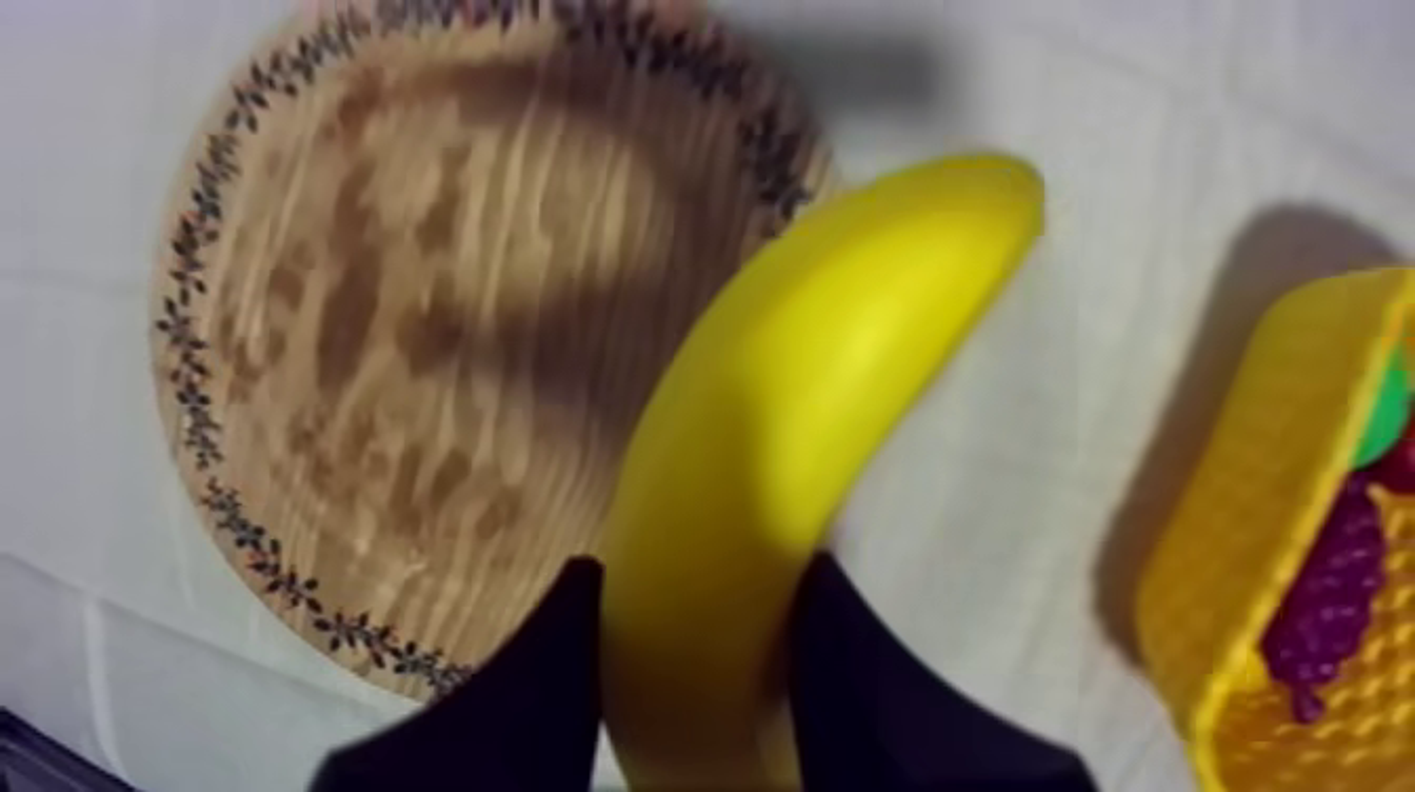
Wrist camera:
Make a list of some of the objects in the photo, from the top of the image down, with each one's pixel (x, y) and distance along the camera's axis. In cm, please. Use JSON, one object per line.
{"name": "round wooden board", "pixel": [426, 274], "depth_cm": 29.6}
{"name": "yellow plastic basket", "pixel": [1283, 443], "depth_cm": 22.9}
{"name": "purple toy grapes", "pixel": [1321, 622], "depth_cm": 27.3}

